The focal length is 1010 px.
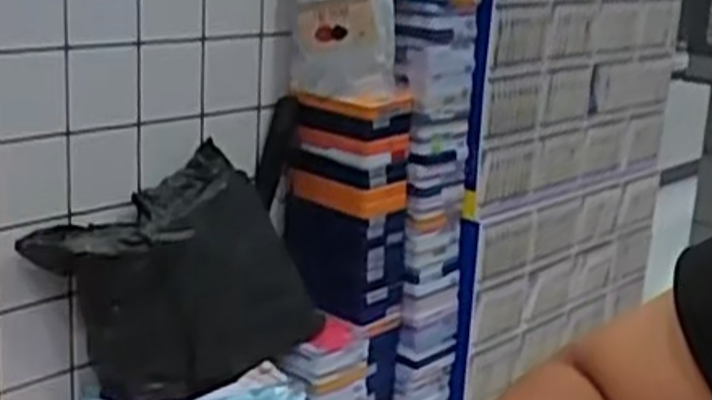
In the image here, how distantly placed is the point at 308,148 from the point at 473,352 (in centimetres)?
45.1

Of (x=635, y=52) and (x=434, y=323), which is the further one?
(x=635, y=52)

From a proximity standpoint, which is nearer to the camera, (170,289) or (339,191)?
(170,289)

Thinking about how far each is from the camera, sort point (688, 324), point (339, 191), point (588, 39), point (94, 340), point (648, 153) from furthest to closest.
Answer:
point (648, 153) > point (588, 39) > point (339, 191) > point (94, 340) > point (688, 324)

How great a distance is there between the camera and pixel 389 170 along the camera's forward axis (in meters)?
1.448

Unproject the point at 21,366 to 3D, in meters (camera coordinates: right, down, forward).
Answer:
(-0.407, 0.203, 1.228)

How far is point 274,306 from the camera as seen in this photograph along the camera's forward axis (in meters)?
1.404

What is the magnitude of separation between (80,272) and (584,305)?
103.0cm

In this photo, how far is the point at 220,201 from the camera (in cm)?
132.0

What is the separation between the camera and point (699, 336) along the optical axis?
328 mm

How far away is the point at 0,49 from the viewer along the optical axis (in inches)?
46.61

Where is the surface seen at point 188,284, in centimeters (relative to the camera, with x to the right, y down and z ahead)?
(-21.7, 10.9, 130.7)

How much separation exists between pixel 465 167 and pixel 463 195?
44 millimetres

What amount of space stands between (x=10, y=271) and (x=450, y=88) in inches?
25.77

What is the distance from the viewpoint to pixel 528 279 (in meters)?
1.692

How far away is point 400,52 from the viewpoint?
1.403 meters

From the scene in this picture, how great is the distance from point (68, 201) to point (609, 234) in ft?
3.318

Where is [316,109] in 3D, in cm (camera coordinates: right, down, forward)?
(-5.7, -13.1, 145.7)

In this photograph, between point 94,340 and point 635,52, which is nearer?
point 94,340

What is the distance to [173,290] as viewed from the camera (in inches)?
50.76

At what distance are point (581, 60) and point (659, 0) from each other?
0.904 ft

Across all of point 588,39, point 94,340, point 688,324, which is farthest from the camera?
point 588,39

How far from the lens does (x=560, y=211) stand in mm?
1742
